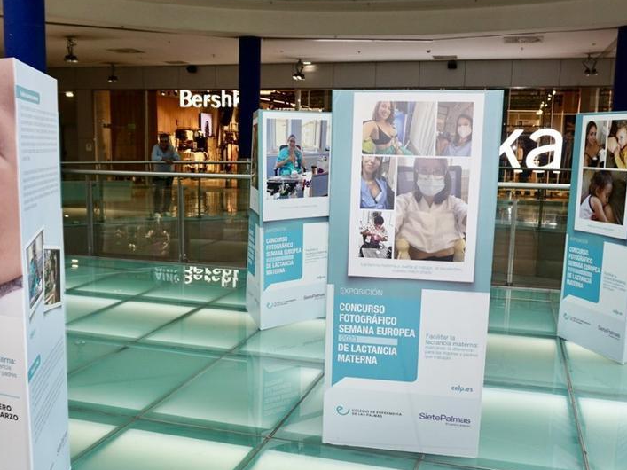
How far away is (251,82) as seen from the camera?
17155mm

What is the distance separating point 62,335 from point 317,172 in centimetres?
383

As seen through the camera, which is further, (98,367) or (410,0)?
(410,0)

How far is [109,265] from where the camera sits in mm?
9732

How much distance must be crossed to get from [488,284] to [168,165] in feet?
59.7

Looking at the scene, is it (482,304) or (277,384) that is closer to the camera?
(482,304)

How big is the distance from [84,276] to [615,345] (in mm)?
6106

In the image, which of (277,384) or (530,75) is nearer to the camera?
(277,384)

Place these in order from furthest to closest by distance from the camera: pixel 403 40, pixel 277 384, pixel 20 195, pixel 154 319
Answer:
pixel 403 40 > pixel 154 319 > pixel 277 384 > pixel 20 195

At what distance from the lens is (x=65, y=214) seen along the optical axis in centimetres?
1011

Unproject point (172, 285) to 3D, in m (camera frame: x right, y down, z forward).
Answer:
(-1.64, 0.59, 8.45)

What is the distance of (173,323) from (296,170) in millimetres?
1798

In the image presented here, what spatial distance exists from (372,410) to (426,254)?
3.03 ft

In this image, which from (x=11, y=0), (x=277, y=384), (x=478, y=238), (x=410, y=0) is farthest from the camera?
(x=410, y=0)

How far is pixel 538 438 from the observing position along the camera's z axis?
4288 millimetres

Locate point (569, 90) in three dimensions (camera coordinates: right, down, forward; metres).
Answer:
(7.53, -4.24, 22.21)

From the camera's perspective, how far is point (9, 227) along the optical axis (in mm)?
2626

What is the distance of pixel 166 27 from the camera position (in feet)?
51.9

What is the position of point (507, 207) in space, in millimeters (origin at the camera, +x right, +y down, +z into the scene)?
(2258, -308, 8692)

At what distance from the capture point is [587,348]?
6181 millimetres

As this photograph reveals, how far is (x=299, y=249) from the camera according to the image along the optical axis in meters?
6.80

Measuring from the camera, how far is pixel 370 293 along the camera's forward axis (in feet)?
13.0

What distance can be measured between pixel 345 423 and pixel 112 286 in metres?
4.97
